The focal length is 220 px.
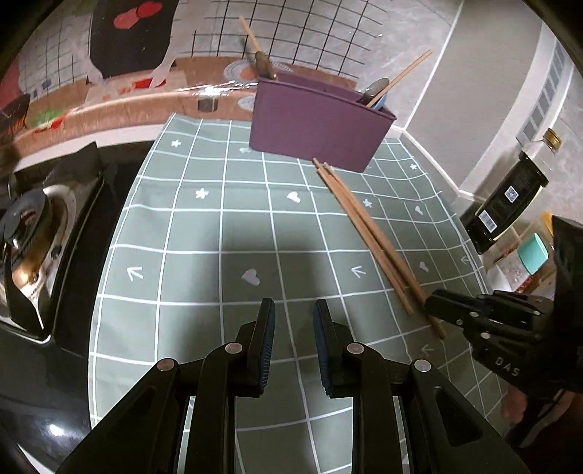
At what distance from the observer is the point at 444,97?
0.273m

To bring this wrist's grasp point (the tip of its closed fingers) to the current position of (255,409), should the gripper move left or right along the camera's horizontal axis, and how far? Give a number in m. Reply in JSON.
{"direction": "left", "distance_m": 0.024}

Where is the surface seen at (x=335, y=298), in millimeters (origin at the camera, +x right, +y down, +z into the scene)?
(36, 44, 183)

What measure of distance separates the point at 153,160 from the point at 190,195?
0.269 feet

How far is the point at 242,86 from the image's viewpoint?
286 millimetres

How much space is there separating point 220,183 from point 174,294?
0.436 feet

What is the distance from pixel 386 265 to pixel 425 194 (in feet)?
0.636

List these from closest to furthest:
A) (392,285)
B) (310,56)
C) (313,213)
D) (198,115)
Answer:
(392,285) → (313,213) → (310,56) → (198,115)

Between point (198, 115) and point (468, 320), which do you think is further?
point (198, 115)

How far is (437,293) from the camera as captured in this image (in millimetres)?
163

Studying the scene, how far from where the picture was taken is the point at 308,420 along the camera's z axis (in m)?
0.118

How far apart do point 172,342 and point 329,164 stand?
0.291 m

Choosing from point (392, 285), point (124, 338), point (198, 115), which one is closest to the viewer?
point (124, 338)

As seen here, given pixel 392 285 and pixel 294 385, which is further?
pixel 392 285

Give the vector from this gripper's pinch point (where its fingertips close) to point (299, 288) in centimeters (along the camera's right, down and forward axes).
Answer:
(0.6, 0.0, 5.1)

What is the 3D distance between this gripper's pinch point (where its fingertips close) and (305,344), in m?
0.044

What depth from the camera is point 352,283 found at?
0.196m

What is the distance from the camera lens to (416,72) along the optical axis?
281 mm

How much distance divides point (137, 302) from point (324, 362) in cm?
14.1

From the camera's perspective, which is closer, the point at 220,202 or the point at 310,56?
the point at 220,202

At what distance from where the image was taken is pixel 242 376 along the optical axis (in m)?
0.067

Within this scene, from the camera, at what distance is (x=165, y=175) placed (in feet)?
0.708

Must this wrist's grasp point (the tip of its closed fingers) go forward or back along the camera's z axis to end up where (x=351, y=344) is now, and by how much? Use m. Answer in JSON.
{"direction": "back", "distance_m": 0.053}

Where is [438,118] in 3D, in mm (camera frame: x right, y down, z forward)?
(271, -238, 302)

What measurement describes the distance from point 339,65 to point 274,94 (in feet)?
0.548

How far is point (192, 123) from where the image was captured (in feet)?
0.956

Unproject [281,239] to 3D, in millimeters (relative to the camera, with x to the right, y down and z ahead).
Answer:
(-10, -6, 207)
